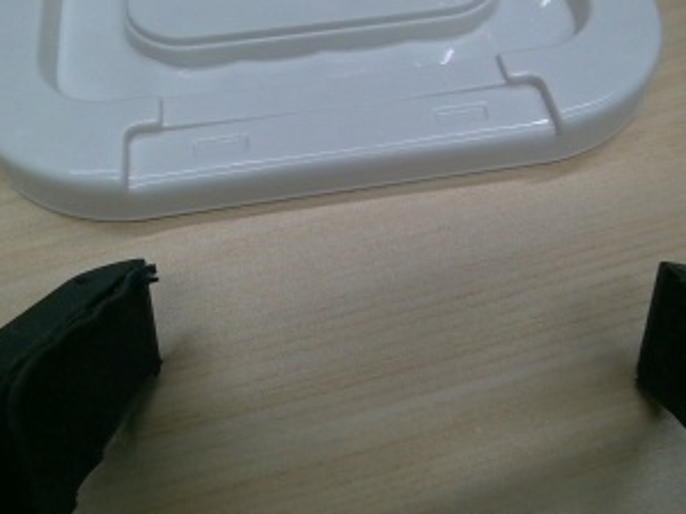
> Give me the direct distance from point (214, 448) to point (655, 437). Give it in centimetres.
Roughly 8.3 cm.
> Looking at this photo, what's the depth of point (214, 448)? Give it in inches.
Approximately 3.7 in.
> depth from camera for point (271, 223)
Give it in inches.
Somewhere near 4.5 in.
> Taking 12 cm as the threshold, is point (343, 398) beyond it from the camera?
no
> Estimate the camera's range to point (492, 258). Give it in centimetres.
I'd say 10.9 cm.
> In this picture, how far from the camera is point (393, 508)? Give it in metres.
Maybe 0.089 m.
